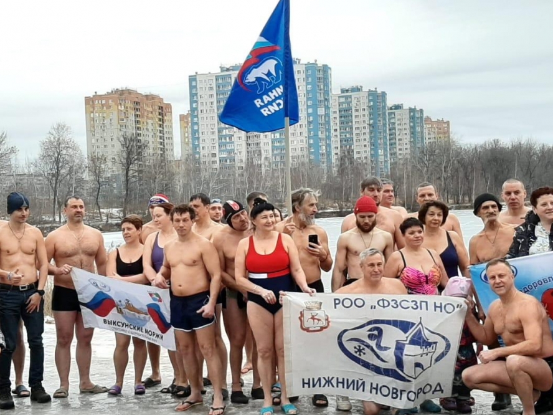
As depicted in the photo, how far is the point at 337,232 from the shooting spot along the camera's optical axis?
40.9m

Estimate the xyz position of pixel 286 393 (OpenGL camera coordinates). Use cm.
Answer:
(8, -162, -592)

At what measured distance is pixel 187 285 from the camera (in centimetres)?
613

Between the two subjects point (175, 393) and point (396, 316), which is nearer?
point (396, 316)

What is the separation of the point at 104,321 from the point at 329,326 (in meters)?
2.48

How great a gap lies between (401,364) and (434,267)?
2.96 ft

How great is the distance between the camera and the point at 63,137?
6318cm

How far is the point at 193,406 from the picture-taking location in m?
6.22

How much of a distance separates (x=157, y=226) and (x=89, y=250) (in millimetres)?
762

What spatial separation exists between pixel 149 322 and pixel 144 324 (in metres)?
0.06

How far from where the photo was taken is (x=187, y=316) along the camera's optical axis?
20.1 feet

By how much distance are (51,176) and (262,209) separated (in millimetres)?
59336

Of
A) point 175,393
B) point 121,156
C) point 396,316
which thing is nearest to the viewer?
point 396,316

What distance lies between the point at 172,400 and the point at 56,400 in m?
1.14

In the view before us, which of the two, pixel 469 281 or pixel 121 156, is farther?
pixel 121 156

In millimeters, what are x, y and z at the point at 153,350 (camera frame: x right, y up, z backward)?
(-1306, -1517, -7226)

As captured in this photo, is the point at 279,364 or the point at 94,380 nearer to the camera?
the point at 279,364

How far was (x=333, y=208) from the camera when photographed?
65.7 meters

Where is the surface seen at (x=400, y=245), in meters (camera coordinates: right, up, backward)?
(1.26, -0.39, -6.93)

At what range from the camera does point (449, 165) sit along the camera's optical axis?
76604mm

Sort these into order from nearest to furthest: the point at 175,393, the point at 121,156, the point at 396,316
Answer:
the point at 396,316
the point at 175,393
the point at 121,156

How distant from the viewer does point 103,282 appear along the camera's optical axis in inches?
270

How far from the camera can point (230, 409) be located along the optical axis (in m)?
6.11
